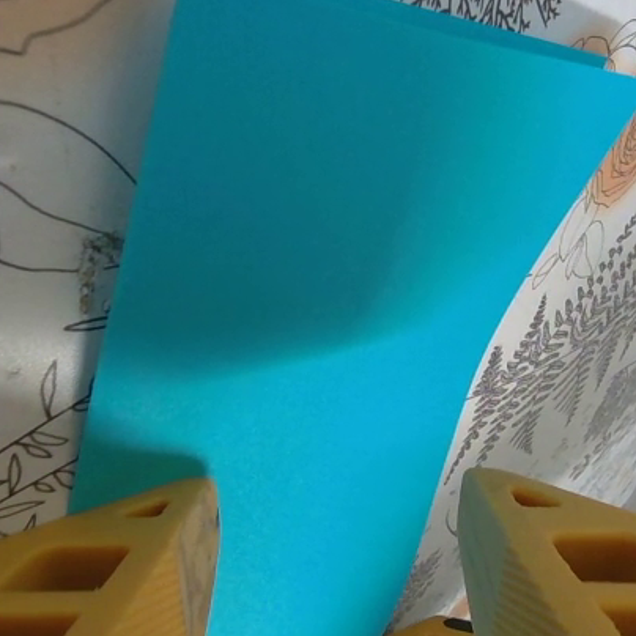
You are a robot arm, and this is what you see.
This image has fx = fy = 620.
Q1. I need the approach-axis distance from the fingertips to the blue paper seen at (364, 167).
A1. Roughly 0.008 meters ahead of the tips.

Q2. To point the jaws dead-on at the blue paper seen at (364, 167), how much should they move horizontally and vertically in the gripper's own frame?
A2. Move 0.003 meters right and 0.049 meters up.

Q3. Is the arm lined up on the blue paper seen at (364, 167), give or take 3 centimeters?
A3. no

